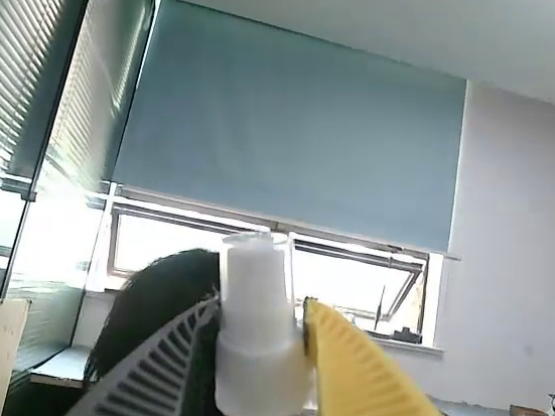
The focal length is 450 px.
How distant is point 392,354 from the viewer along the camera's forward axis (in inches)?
80.74

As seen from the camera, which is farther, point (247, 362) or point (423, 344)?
point (423, 344)

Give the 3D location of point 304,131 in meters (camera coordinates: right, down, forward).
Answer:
(0.121, -0.342, 2.034)

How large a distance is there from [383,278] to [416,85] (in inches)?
36.66

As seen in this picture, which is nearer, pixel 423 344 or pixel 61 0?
pixel 61 0

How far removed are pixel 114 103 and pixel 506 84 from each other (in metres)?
1.704

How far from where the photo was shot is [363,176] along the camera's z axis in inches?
81.32

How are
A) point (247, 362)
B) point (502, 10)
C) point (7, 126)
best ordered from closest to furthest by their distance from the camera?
point (247, 362), point (7, 126), point (502, 10)

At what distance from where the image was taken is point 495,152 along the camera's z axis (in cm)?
224.6

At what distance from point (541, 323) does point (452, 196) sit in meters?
0.745

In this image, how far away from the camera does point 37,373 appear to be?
138.7 centimetres

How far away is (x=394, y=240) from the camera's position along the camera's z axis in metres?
2.067

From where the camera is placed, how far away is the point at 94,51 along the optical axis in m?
1.415

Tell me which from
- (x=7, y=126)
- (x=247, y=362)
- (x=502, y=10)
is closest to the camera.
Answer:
(x=247, y=362)

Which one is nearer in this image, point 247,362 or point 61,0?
point 247,362

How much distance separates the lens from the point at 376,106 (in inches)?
82.77

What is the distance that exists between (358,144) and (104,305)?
1.315 meters

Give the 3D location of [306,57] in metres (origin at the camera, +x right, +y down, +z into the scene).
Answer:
(0.131, -0.676, 2.063)

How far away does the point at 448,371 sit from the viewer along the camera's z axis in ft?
6.828

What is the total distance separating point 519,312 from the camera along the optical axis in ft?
7.117

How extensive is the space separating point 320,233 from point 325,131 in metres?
0.466

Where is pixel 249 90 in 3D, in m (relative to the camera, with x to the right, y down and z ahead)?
(-0.124, -0.519, 2.006)

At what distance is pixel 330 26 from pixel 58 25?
113.8cm
